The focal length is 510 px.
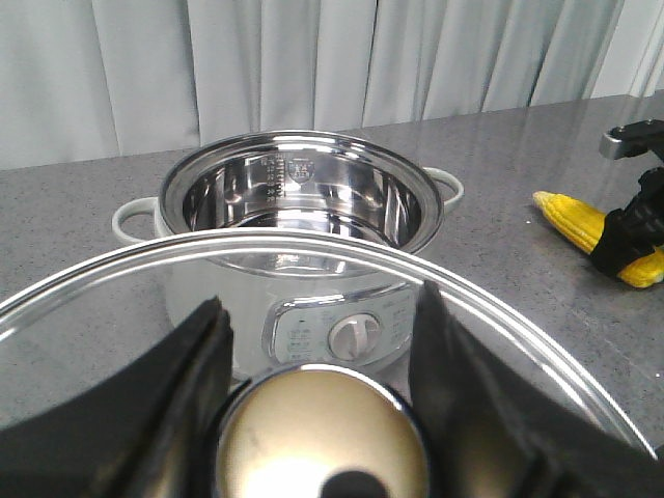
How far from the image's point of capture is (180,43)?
27.14 inches

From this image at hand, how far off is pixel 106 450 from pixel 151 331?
0.431m

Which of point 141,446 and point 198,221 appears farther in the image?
point 198,221

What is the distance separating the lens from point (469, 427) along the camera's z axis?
87mm

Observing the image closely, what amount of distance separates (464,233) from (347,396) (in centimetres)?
55.8

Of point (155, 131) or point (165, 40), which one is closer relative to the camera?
point (165, 40)

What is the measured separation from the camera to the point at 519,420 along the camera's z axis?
7.4 cm

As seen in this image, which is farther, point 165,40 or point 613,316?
point 165,40

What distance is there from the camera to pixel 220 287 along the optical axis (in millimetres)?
354

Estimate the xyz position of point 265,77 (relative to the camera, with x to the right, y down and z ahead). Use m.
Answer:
(-0.102, -0.224, 0.767)

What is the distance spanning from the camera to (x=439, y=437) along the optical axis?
10.0 cm

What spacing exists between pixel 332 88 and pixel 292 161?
344 mm

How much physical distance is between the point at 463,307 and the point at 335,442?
10.0 centimetres

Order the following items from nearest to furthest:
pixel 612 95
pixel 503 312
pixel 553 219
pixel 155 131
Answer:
pixel 503 312 → pixel 553 219 → pixel 155 131 → pixel 612 95

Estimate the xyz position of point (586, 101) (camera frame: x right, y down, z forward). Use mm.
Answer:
(539, -265, 1090)

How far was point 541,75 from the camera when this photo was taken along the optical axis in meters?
1.008

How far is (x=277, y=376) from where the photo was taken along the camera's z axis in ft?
0.331

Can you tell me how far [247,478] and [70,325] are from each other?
444 mm

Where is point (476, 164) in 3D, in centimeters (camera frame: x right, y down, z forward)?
(22.6, -9.7, 80.1)

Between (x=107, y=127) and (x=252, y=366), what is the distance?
48.9 cm

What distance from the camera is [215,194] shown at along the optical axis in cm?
47.7

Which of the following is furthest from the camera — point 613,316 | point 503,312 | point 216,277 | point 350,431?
point 613,316

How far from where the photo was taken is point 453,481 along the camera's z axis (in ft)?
0.299
